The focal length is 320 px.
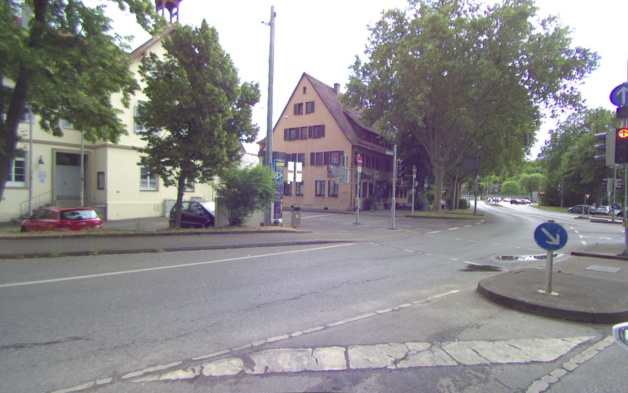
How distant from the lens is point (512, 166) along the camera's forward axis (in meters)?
51.2

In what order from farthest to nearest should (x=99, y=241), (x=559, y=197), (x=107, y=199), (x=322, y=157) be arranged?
(x=559, y=197)
(x=322, y=157)
(x=107, y=199)
(x=99, y=241)

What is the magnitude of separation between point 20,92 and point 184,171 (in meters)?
5.40

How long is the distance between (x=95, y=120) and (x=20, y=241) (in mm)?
6485

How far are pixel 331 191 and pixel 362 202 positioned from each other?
401 centimetres

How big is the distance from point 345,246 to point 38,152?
20.8m

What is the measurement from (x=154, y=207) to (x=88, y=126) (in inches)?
353

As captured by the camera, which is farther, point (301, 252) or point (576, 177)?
point (576, 177)

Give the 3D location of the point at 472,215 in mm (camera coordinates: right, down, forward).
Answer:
(12798, 1358, 26420)

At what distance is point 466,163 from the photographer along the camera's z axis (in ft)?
97.7

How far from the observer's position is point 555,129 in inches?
2866

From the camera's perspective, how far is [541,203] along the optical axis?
7493 centimetres

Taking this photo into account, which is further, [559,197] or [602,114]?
[559,197]

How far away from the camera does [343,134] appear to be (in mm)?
32601

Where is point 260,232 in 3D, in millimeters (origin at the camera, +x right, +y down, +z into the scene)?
(-1927, 1089, 11027)

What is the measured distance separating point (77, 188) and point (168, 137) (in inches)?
582

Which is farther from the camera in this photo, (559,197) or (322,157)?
(559,197)

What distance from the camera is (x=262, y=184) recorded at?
1254 centimetres

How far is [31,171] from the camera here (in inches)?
766

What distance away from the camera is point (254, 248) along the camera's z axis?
872 cm

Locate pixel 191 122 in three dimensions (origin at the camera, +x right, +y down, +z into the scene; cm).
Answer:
(-444, -259, 1142)

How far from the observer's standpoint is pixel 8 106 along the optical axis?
10.2m

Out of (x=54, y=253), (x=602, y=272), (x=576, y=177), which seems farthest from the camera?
(x=576, y=177)
